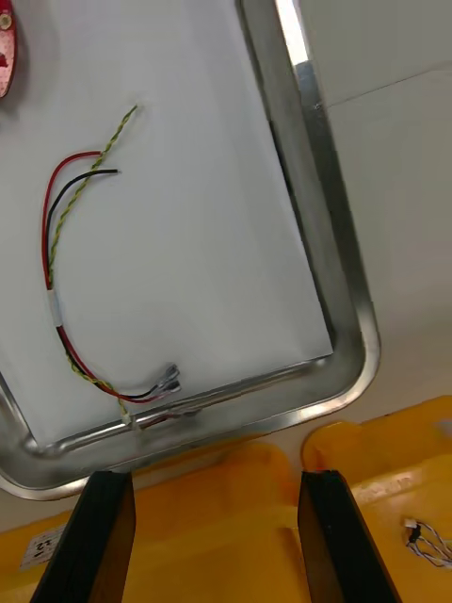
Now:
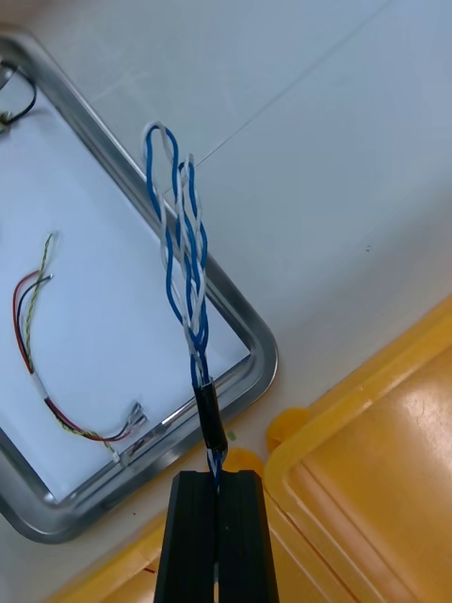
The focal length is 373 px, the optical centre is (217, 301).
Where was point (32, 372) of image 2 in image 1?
[50, 288]
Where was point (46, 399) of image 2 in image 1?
[59, 327]
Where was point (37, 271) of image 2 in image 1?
[97, 153]
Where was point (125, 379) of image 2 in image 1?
[171, 334]
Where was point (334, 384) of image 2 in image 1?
[399, 411]
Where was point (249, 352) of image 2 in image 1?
[331, 351]
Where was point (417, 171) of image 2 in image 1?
out of view
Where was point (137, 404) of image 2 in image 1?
[175, 368]
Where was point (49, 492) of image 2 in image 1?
[32, 436]
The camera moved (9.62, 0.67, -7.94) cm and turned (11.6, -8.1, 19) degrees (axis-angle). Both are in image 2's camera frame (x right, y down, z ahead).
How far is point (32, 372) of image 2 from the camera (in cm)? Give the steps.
Same point in image 1: (50, 288)
Lens distortion: small
Without the rotation = (50, 288) rotated by (-11.6, 8.1, -19) degrees = (123, 407)
Disparity in x = 123 - 32 = 91 px
Pixels from centre = 123 - 217 = -94 px
Depth = (focal length × move right - pixels from centre × move ahead) / disparity = (373 × 9.62 - (-94) × (-7.94)) / 91 = (3588.26 - 746.36) / 91 = 2841.9 / 91 = 31.2 cm
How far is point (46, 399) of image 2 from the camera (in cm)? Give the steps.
Same point in image 1: (59, 327)
Lens distortion: small
Without the rotation = (59, 327) rotated by (-11.6, 8.1, -19) degrees = (141, 443)
Disparity in x = 141 - 46 = 95 px
Pixels from centre = 141 - 217 = -76 px
Depth = (focal length × move right - pixels from centre × move ahead) / disparity = (373 × 9.62 - (-76) × (-7.94)) / 95 = (3588.26 - 603.44) / 95 = 2984.82 / 95 = 31.4 cm
